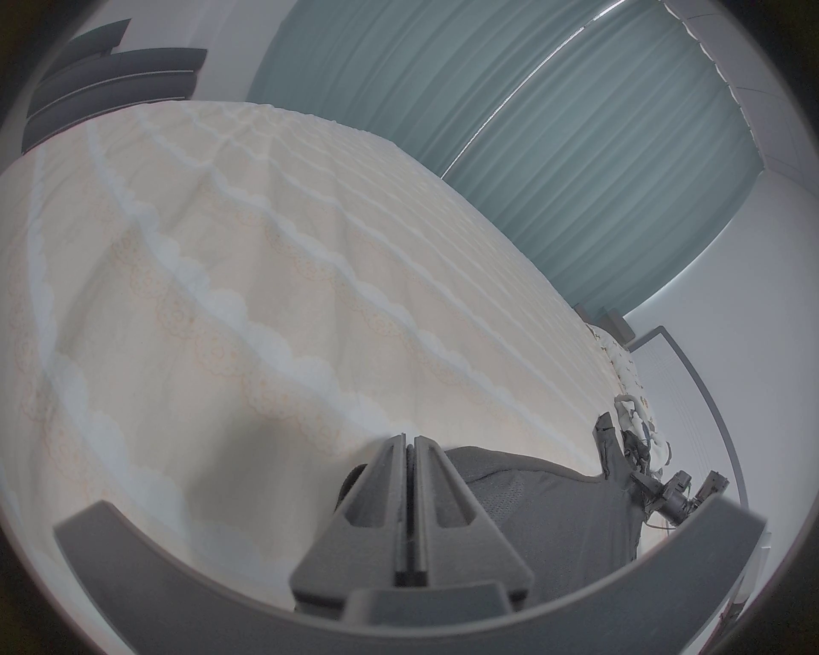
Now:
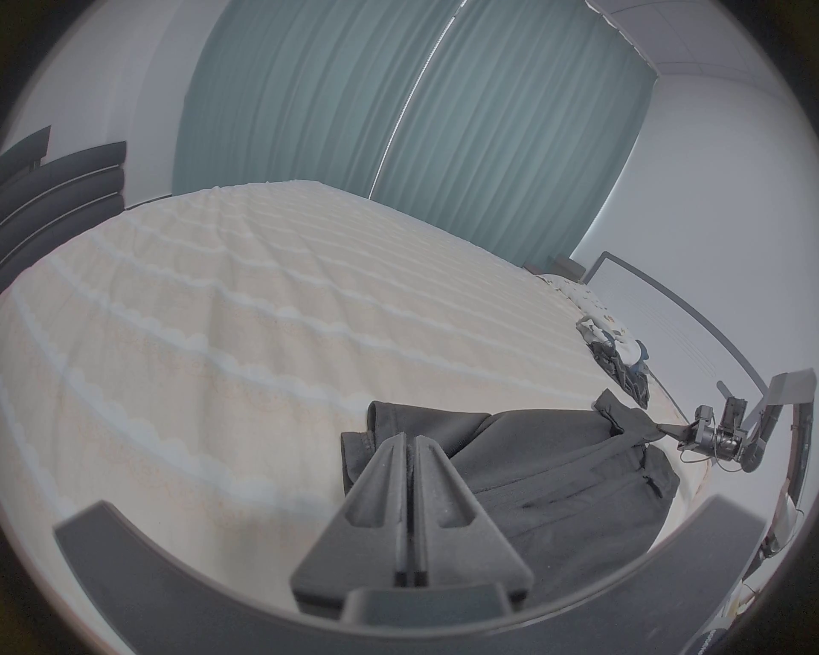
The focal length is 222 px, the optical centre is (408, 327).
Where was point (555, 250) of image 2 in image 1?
[612, 303]
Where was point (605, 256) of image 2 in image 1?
[660, 331]
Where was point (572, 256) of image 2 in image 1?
[626, 317]
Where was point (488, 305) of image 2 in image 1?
[548, 359]
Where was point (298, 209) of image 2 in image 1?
[354, 154]
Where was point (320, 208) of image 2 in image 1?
[382, 163]
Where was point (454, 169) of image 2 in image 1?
[541, 178]
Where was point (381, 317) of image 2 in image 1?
[407, 357]
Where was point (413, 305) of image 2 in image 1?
[463, 340]
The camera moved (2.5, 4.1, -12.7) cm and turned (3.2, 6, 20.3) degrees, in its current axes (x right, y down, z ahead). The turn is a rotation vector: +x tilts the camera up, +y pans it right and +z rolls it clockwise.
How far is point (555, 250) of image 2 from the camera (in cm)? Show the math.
Same point in image 1: (612, 303)
Lens distortion: too large to triangulate
Estimated depth ≈ 166.2 cm
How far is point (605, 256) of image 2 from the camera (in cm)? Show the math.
Same point in image 1: (660, 331)
Lens distortion: too large to triangulate
Estimated depth ≈ 132.6 cm
